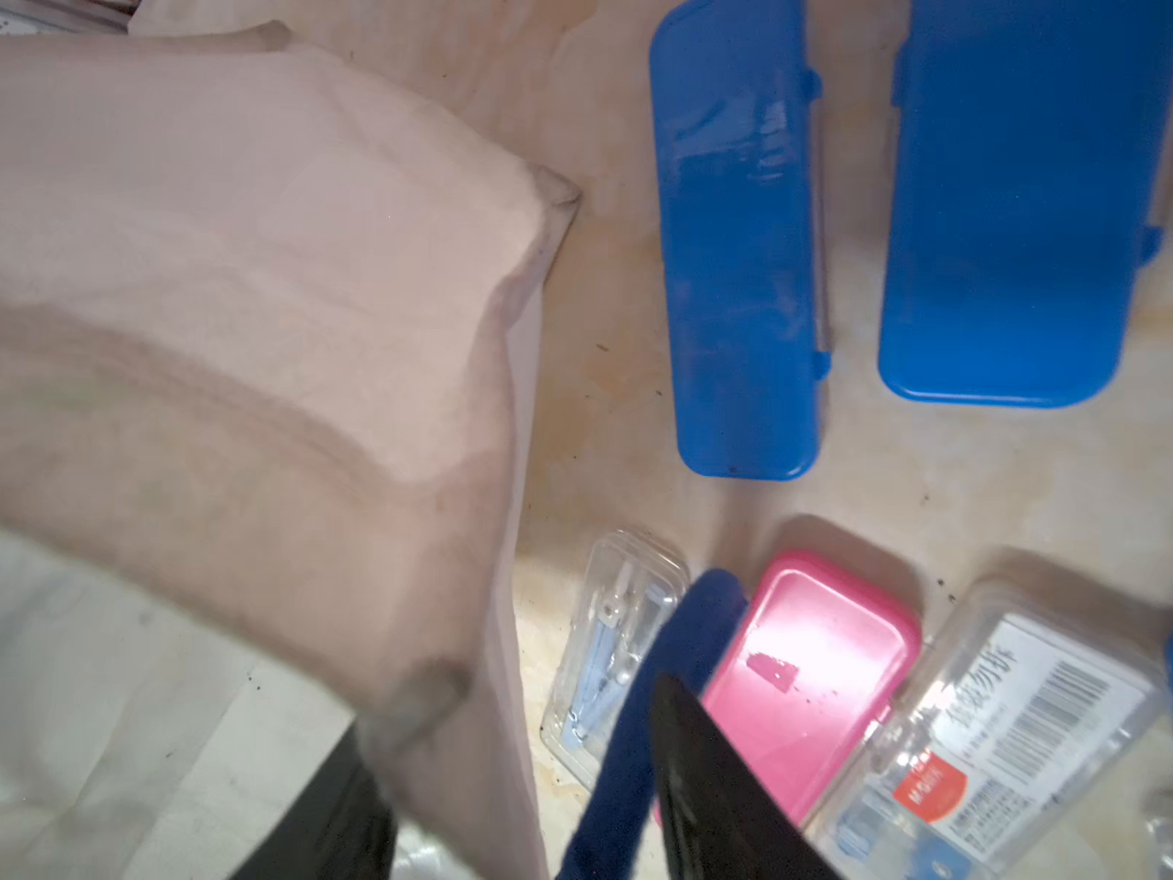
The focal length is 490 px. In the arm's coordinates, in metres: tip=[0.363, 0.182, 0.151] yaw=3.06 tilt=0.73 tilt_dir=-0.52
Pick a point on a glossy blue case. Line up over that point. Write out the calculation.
Glossy blue case: pixel (736, 86)
Where the gripper would land: (738, 515)
Gap right in the image ≈ -0.005 m
Gap up in the image ≈ 0.144 m
Image right, in the arm's axes = (cos(yaw), sin(yaw)) = (cos(3.06), sin(3.06)) = (-0.997, 0.082)
Image up, in the arm's axes = (-sin(yaw), cos(yaw)) = (-0.082, -0.997)
Move = gap right × image right + gap up × image up = -0.005 × (-0.997, 0.082) + 0.144 × (-0.082, -0.997) = (-0.007, -0.144) m
New position = tip + move = (0.363, 0.182) + (-0.007, -0.144) = (0.356, 0.038) m
Distance to move = √((-0.007)² + (-0.144)²) = 0.144 m
Lined up before moving (within 0.02 m)? 0.144 ≥ 0.02, so no
